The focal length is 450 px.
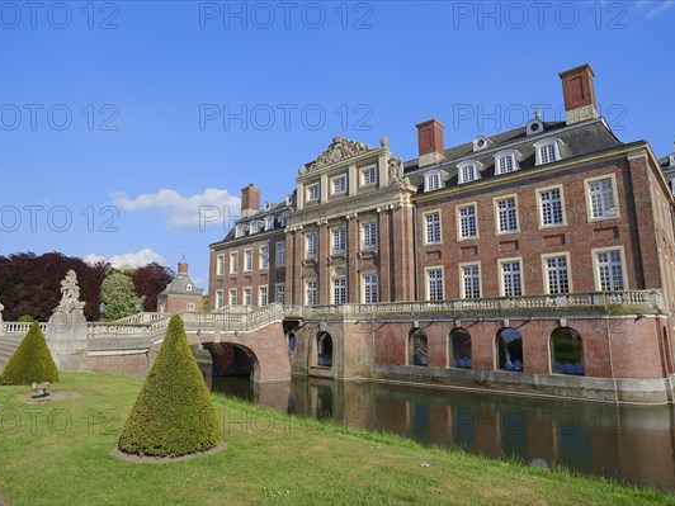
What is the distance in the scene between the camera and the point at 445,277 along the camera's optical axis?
26.8 metres

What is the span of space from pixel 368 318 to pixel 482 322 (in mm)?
6931

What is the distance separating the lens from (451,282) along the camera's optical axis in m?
26.5

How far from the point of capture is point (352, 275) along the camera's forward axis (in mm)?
30248

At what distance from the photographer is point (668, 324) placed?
20.5m

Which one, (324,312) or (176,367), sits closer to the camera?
(176,367)

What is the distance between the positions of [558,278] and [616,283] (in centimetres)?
243

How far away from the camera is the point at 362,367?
86.2ft

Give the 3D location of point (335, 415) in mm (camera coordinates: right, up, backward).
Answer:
(-77, -5976, -16677)

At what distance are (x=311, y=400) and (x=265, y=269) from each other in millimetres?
19803

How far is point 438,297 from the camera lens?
88.5ft

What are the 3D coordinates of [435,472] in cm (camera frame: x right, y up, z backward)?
(157, -352, -733)

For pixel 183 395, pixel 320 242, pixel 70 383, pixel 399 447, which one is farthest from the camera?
pixel 320 242

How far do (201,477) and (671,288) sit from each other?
25809 millimetres

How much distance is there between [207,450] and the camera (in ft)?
25.9

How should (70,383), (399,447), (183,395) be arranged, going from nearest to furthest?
(183,395) < (399,447) < (70,383)

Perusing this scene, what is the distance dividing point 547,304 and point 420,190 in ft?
37.9

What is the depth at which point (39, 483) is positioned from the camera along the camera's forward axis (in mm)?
6124

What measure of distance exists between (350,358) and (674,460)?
17.0m

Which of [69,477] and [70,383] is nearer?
[69,477]

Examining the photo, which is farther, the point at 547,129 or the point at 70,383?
the point at 547,129

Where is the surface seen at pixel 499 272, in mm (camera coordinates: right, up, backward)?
(8668, -1025, -24610)

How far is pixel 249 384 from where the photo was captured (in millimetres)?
25698
